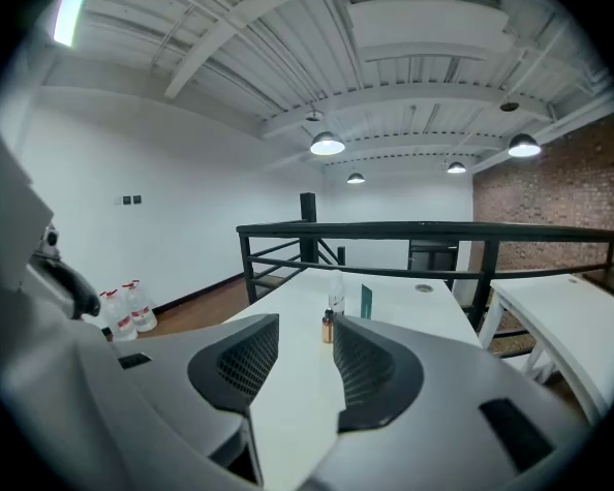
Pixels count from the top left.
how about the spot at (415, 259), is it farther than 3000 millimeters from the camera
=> Yes
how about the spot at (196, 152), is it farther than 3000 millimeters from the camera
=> No
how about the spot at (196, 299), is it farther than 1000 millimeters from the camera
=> Yes
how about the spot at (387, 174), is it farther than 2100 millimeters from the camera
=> Yes
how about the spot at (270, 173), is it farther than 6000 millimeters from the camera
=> No
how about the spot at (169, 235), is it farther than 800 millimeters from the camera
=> Yes
